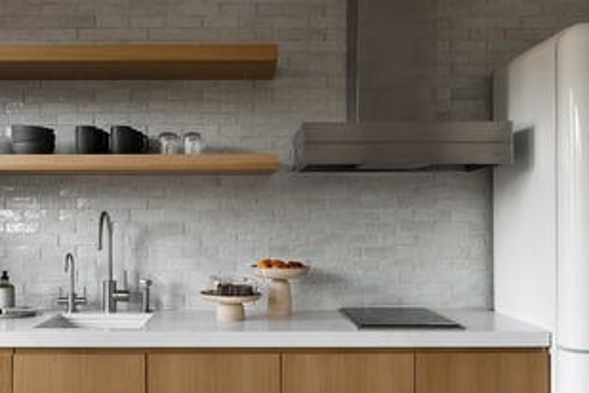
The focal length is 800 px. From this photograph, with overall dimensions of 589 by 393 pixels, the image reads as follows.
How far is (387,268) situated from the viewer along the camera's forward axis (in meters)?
3.59

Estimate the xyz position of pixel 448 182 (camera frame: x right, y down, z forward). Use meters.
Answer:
(0.68, -0.06, 3.63)

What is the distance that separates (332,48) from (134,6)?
35.3 inches

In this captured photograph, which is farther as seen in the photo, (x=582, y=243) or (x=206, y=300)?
(x=206, y=300)

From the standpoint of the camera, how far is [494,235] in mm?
3587

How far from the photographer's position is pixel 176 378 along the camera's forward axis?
278 cm

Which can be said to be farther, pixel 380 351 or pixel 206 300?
pixel 206 300

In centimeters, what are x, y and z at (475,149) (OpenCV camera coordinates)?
(67, -17, 308)

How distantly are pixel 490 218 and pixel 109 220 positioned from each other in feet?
5.51

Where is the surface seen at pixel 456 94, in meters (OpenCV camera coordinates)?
(0.71, -0.45, 3.67)

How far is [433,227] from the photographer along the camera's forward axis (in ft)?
11.9

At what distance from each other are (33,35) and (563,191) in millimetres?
2276

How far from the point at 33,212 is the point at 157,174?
0.58m

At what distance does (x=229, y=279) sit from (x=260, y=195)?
397 mm

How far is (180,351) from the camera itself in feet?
9.18

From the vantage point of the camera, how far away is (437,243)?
3610mm

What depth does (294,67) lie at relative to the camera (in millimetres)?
3599

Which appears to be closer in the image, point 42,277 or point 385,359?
point 385,359

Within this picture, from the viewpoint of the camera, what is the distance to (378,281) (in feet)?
11.7

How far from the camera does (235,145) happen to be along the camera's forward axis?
11.7 feet

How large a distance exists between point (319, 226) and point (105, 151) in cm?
100
